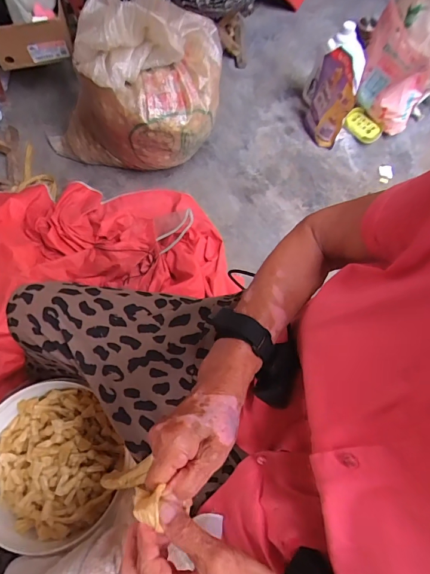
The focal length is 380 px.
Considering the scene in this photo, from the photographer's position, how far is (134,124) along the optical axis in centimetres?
90.2

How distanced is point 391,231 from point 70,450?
2.062ft

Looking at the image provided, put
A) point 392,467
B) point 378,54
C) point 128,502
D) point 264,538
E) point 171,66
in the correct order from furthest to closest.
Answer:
point 378,54 → point 171,66 → point 128,502 → point 264,538 → point 392,467

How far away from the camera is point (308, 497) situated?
331 mm

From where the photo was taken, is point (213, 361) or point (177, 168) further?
point (177, 168)

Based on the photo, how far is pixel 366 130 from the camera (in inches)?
49.01

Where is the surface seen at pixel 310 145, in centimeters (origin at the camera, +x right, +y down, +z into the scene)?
(30.9, -45.8, 122.6)

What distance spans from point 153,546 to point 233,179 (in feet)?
3.466

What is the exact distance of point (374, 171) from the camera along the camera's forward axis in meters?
1.286

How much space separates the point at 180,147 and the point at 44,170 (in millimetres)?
547

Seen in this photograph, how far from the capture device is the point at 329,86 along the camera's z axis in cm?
111.6

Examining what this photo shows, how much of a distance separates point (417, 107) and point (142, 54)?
0.958 m

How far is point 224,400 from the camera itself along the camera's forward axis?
0.328 m

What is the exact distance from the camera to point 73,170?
1222 mm

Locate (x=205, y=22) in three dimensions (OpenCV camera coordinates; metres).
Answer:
(-0.023, -0.630, 0.902)

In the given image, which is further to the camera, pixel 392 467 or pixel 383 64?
pixel 383 64

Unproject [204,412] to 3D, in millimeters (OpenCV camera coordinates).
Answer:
(-9, 104, 315)

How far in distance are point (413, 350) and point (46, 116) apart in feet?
4.716

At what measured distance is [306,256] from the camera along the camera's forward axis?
0.410 m

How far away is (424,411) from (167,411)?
299 mm

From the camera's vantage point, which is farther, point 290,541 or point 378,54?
point 378,54

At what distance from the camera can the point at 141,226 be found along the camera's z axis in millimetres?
1045

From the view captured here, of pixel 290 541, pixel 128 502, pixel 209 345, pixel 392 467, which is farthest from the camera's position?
pixel 128 502
